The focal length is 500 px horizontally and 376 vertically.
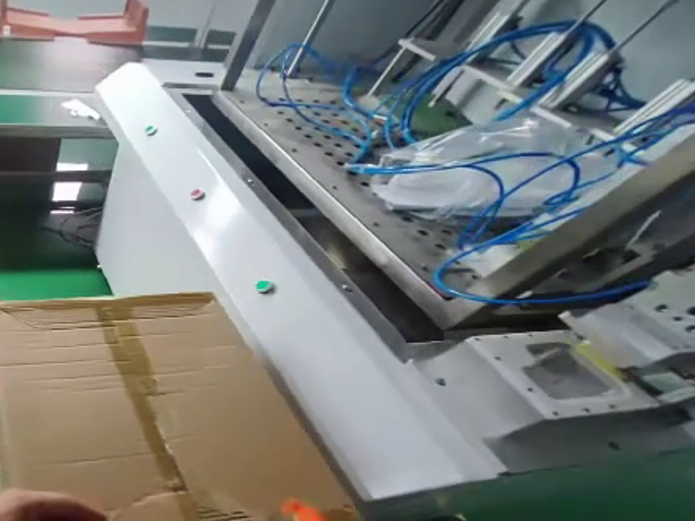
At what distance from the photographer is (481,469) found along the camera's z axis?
727 mm

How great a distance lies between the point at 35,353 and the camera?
0.531 meters

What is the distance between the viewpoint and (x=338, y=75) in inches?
67.30

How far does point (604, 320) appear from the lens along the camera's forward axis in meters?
0.762

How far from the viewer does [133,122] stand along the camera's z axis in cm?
131.7

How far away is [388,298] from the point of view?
136.7cm

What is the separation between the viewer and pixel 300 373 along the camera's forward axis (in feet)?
2.732
